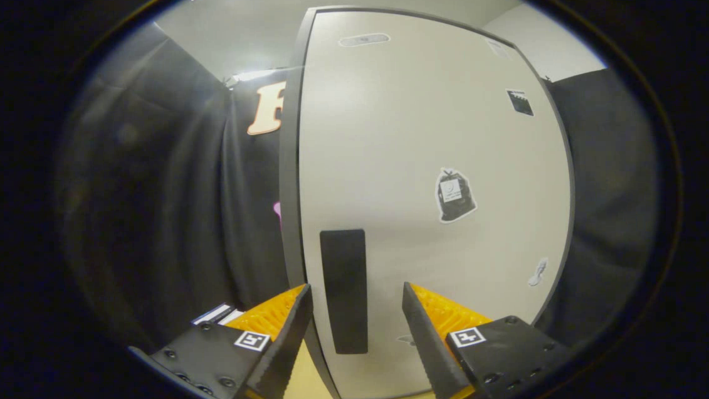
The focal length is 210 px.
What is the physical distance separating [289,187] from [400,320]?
15.7 cm

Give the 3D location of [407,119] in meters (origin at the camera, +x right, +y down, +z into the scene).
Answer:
(0.043, -0.076, 0.154)

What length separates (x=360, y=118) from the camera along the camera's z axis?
154 millimetres

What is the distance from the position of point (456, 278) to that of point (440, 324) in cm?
8.0

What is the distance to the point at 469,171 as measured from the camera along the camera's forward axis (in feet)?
0.495

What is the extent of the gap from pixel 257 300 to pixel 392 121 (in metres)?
1.009

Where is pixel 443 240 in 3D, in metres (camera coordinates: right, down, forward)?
(0.070, 0.037, 0.148)

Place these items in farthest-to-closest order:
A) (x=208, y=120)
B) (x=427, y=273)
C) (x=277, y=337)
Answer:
(x=208, y=120), (x=427, y=273), (x=277, y=337)

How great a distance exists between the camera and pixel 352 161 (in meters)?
0.152

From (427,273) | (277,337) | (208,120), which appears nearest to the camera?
(277,337)

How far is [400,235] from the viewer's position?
0.488 feet

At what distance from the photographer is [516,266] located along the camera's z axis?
5.67 inches

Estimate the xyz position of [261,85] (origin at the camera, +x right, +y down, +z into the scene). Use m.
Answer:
(-0.498, -0.703, 0.853)

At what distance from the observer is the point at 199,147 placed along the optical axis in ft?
2.399

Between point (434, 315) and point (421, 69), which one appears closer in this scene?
point (434, 315)

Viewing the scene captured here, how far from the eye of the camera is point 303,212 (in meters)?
0.150

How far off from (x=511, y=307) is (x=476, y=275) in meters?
0.083

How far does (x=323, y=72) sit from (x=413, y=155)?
0.407 ft

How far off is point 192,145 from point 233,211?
41.7cm

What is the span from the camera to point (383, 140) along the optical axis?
0.153 m

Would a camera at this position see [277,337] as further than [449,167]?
No

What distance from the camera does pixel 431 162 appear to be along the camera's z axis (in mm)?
152

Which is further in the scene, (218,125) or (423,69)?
(218,125)
